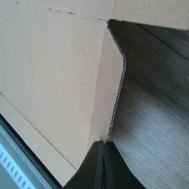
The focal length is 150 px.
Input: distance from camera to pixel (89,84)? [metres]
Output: about 0.128 m
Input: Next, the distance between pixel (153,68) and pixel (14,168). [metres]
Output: about 0.279 m
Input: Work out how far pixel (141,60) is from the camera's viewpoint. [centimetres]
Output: about 13.7 cm
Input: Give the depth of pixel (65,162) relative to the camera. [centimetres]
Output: about 18.0 cm
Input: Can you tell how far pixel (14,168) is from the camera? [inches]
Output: about 10.6 in
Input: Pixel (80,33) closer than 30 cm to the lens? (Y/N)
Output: Y
